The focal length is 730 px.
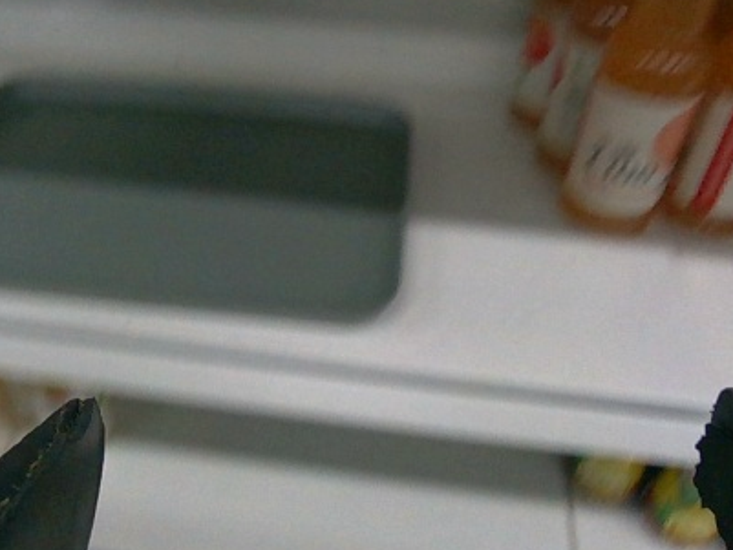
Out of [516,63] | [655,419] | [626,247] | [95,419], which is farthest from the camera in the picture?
[516,63]

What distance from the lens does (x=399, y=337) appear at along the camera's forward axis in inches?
16.55

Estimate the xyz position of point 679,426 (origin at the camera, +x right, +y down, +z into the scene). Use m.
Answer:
(0.165, 0.080, 0.398)

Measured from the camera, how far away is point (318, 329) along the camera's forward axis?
0.420 meters

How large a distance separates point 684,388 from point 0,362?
15.17 inches

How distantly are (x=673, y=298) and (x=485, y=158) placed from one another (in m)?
0.171

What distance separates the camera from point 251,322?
42.0 centimetres

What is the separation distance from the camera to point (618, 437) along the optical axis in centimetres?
39.9

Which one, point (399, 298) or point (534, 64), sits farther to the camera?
point (534, 64)

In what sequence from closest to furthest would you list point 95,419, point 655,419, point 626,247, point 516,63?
point 95,419 → point 655,419 → point 626,247 → point 516,63

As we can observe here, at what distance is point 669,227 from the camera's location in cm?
50.8

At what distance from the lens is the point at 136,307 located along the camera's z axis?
42.2cm

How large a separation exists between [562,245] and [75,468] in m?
0.436

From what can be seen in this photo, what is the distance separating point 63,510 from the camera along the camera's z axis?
84mm

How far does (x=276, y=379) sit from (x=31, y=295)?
15.8 cm

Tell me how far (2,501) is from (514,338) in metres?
0.372

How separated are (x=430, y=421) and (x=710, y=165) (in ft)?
0.813

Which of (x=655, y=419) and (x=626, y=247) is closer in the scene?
(x=655, y=419)

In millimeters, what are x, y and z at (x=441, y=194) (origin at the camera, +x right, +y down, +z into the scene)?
(53, -57, 520)

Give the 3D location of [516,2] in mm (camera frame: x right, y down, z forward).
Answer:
(118, -216, 579)

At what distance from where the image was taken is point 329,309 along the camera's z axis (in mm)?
424

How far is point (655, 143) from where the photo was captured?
0.447 metres
